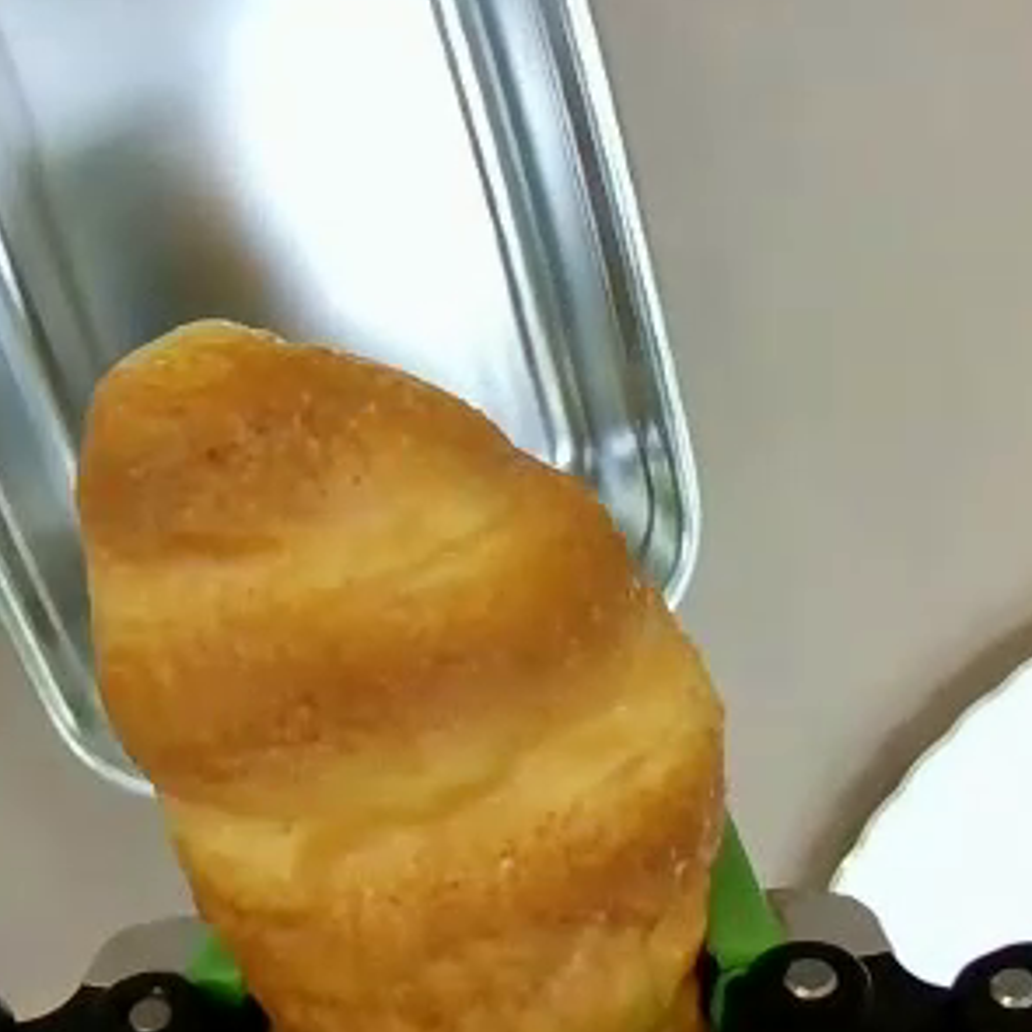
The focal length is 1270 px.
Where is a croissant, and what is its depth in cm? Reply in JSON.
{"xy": [414, 795], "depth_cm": 10.0}
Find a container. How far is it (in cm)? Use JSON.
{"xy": [225, 92], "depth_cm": 24.5}
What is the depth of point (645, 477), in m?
0.250
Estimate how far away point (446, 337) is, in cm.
27.0
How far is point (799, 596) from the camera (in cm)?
31.0
